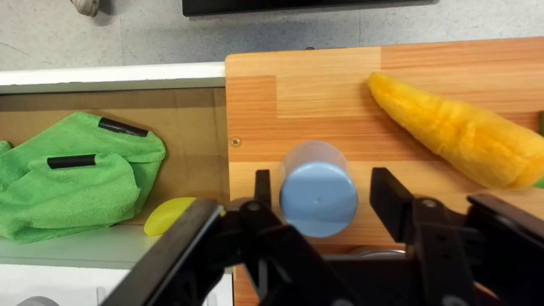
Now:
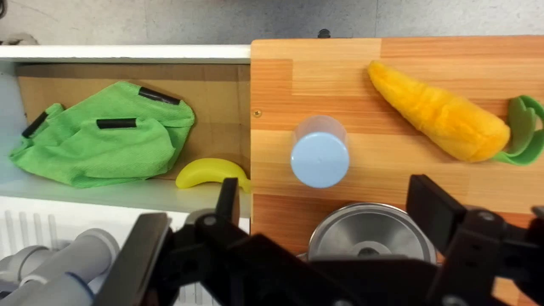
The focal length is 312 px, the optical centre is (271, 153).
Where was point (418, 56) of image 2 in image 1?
[426, 65]
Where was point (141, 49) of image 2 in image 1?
[95, 72]
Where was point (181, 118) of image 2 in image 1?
[150, 152]
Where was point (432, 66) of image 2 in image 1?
[444, 76]
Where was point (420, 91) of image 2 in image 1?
[436, 106]
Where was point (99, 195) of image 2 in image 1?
[47, 251]
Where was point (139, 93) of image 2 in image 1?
[99, 125]
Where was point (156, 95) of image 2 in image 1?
[119, 127]
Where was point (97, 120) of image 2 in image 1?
[49, 159]
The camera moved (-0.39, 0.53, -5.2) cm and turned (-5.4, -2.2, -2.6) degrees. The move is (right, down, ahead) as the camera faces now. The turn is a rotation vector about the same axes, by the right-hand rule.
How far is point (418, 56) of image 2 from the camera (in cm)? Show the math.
In image 1: (426, 65)
Lens distortion: small
Corrected for the turn = (426, 65) rotated by (5.4, 2.2, 2.6) degrees = (451, 38)
Disparity in x = 451 − 418 = 33 px
Pixels from centre = 451 − 271 = 180 px
Depth = (focal length × move right − pixels from centre × move ahead) / disparity = (312 × (-0.39) − 180 × (-5.2)) / 33 = (-121.68 − (-936)) / 33 = 814.32 / 33 = 24.7 cm
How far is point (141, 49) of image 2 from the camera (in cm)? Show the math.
In image 1: (95, 72)
Lens distortion: small
Corrected for the turn = (95, 72) rotated by (5.4, 2.2, 2.6) degrees = (110, 34)
Disparity in x = 110 − 141 = -31 px
Pixels from centre = 110 − 271 = -161 px
Depth = (focal length × move right − pixels from centre × move ahead) / disparity = (312 × (-0.39) − (-161) × (-5.2)) / (-31) = (-121.68 − 837.2) / (-31) = -958.88 / (-31) = 30.9 cm
